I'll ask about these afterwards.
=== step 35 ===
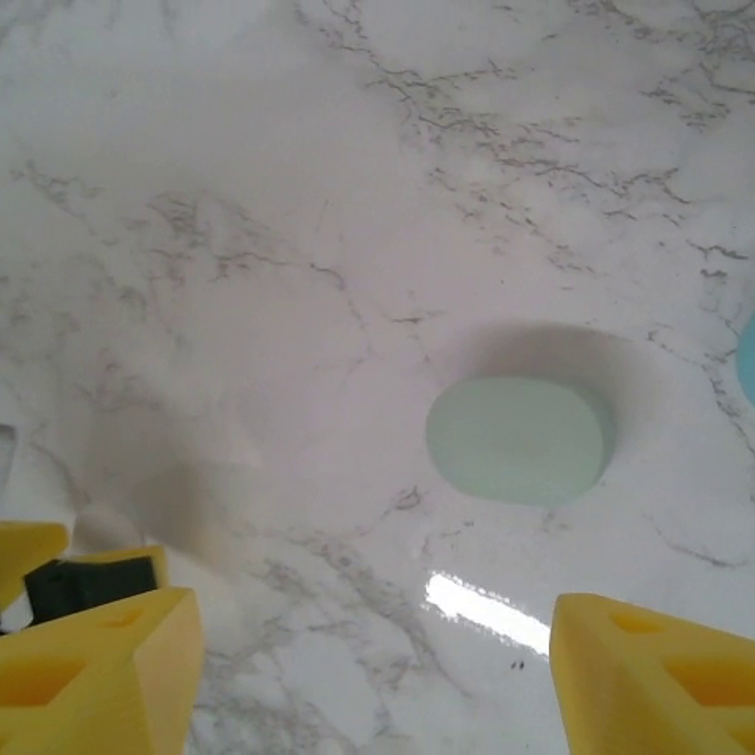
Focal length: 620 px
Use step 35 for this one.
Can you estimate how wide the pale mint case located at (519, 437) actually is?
41 millimetres
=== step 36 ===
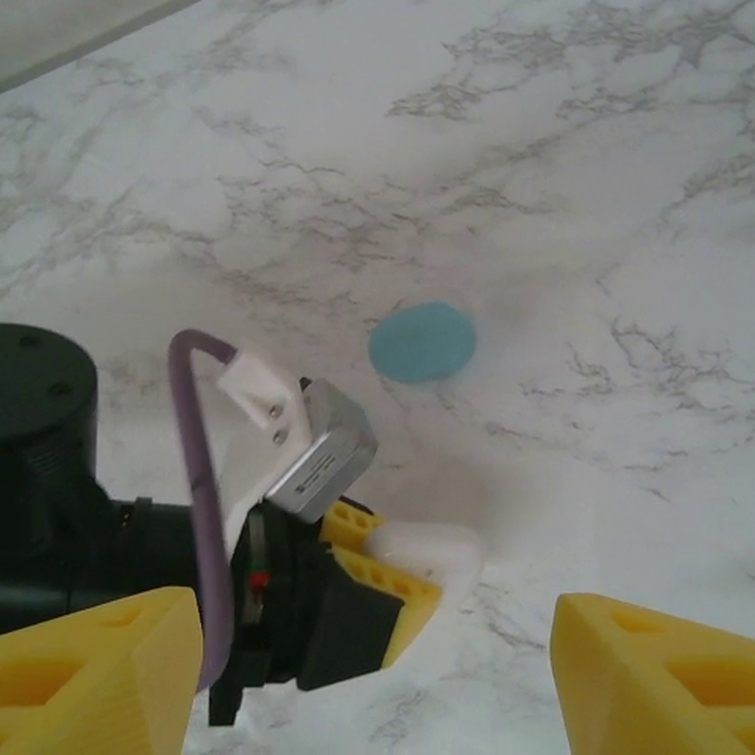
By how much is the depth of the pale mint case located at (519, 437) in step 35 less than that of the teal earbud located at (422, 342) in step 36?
157 millimetres
